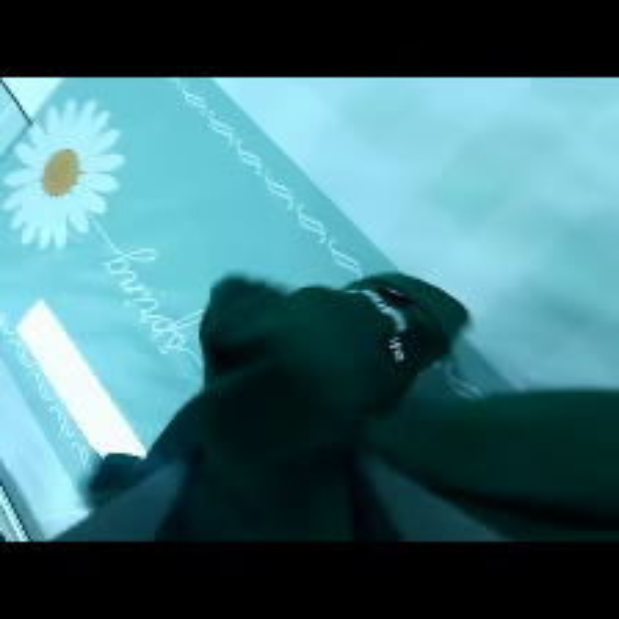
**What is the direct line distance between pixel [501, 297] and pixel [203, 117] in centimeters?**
Approx. 24.5 cm

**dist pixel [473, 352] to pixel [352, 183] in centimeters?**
Approx. 12.8 cm

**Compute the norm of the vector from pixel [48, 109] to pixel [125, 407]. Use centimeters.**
Approx. 26.8 cm

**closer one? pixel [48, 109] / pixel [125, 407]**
Pixel [125, 407]

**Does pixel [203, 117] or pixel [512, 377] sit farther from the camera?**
Pixel [203, 117]

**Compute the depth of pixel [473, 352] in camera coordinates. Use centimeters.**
Approx. 34.1 cm

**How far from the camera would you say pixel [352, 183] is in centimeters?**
Approx. 38.8 cm

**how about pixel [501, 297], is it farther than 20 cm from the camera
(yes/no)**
Yes

